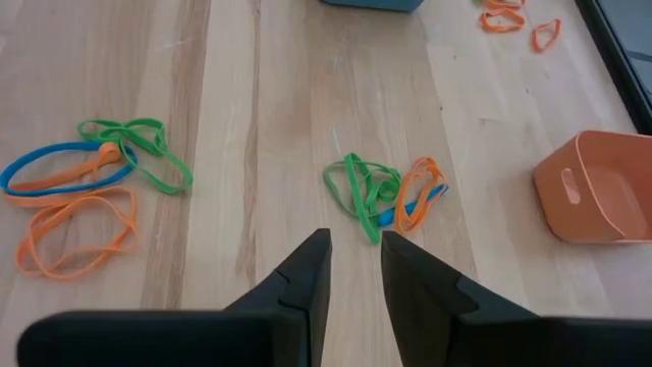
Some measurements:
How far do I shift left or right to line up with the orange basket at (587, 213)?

right: 8.3 inches

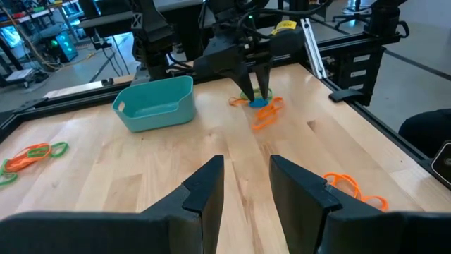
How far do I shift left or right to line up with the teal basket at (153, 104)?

left: 6.8 inches

